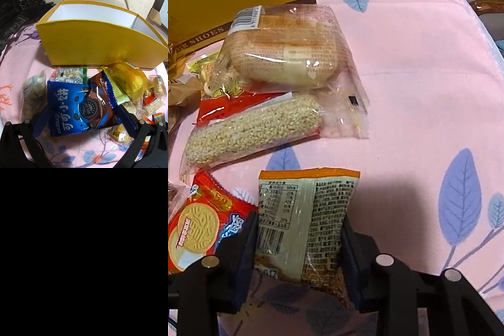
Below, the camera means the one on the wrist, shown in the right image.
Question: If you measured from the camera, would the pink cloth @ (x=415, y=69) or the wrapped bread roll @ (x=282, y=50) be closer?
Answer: wrapped bread roll

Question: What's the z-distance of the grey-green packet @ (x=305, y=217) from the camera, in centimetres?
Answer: 11.1

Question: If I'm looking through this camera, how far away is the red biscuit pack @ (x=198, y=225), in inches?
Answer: 4.6

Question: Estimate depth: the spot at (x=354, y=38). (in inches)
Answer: 6.7

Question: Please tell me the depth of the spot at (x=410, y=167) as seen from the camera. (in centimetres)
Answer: 13.8

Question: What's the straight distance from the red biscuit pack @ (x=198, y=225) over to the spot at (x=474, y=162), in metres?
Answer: 0.175

